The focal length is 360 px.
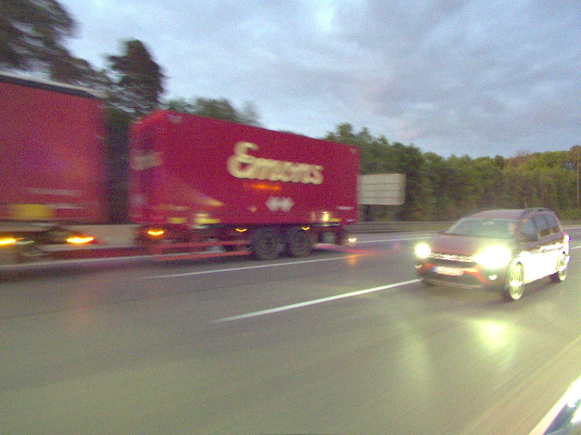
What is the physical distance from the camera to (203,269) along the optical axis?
29.7 feet

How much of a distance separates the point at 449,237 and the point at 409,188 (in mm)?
59658

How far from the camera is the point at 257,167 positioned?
10.7 m

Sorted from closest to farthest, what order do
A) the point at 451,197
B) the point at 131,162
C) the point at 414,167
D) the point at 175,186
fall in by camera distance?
the point at 131,162, the point at 175,186, the point at 414,167, the point at 451,197

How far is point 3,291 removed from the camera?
6550mm

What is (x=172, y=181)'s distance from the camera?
997cm

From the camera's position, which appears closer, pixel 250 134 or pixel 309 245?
pixel 250 134

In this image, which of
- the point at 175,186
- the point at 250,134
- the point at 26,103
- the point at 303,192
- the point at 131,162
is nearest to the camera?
the point at 26,103

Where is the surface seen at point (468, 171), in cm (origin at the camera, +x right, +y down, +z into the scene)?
(3769, -934, 7535)

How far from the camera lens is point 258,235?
1194 cm

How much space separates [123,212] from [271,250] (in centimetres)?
438

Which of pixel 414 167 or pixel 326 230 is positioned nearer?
pixel 326 230

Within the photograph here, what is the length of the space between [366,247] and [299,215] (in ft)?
16.1

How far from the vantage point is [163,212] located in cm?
1054

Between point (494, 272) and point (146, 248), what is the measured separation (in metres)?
8.35

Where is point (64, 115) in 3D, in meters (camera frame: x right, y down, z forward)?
(-4.79, -2.09, 7.73)

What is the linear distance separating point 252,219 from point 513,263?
22.2 feet

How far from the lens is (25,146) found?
24.1 feet

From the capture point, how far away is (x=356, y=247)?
15160mm

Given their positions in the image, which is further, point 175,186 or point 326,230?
point 326,230

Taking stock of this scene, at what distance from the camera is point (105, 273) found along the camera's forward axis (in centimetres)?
848

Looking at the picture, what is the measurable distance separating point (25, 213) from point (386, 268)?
8.33m

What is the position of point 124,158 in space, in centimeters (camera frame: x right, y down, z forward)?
(-385, -131, 846)
